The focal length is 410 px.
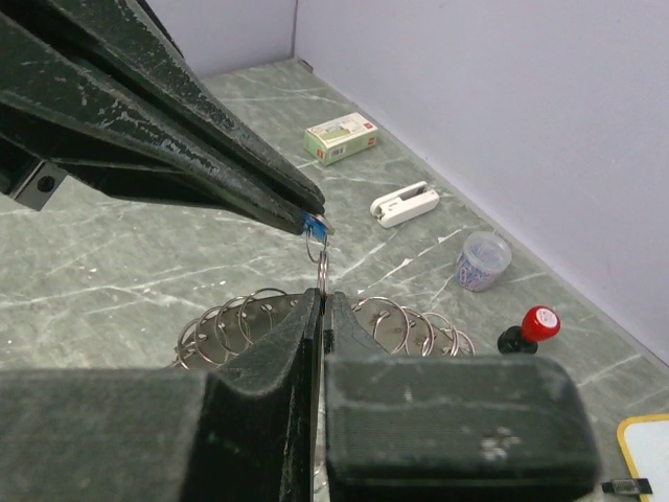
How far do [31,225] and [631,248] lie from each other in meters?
0.737

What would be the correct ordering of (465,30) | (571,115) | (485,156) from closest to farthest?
1. (571,115)
2. (465,30)
3. (485,156)

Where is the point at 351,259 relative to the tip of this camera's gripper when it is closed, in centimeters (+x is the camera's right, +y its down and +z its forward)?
(1.5, -0.2, 38.7)

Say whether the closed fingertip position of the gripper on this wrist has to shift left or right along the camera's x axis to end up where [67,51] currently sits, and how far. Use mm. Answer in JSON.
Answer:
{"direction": "left", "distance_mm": 62}

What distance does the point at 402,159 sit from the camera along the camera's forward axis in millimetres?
688

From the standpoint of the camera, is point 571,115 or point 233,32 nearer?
point 571,115

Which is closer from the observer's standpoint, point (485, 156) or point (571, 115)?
point (571, 115)

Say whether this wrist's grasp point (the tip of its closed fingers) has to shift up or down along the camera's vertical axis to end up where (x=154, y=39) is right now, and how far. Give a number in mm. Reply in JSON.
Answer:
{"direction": "up", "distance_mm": 68}

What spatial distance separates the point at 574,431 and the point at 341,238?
1.729 ft

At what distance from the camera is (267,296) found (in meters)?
0.481

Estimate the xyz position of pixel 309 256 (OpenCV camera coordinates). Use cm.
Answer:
(-4.1, 1.1, 52.5)

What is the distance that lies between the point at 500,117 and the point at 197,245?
1.459 ft

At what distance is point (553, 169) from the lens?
1.792 ft

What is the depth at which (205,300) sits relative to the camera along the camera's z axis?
465 millimetres

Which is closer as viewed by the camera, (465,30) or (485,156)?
(465,30)

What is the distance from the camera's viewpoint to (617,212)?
1.661 ft

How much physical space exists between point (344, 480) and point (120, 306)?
0.482 m

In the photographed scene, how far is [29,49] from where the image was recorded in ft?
0.290

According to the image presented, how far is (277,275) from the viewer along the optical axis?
0.502 metres

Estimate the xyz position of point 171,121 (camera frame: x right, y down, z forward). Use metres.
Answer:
(-0.044, -0.033, 0.106)

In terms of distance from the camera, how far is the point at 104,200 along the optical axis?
530 millimetres

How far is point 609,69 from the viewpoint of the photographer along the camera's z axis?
44.7 cm

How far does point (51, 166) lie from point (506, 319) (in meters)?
0.503

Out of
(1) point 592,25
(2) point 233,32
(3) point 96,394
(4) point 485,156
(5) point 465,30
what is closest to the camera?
(3) point 96,394

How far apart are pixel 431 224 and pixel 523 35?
0.874ft

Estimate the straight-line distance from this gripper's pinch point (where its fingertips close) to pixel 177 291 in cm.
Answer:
36.7

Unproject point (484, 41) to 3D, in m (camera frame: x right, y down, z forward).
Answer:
(0.190, -0.276, 0.544)
